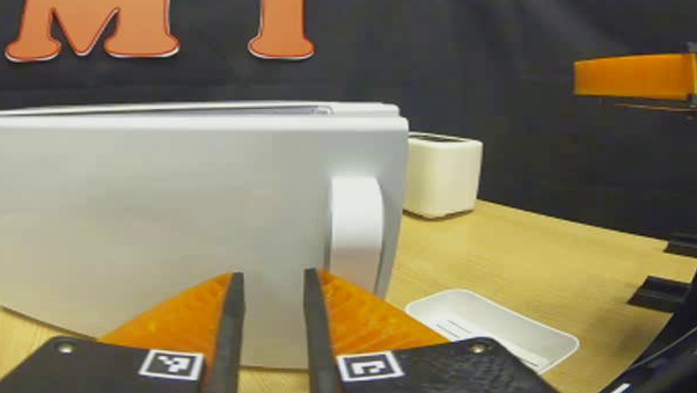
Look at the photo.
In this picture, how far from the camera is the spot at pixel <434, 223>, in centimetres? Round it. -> 64 cm.
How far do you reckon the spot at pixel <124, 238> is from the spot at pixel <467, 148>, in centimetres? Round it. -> 57 cm.
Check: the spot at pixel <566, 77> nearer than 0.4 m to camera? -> No.
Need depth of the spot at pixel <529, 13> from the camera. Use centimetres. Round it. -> 91 cm.
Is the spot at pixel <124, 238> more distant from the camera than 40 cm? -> No.
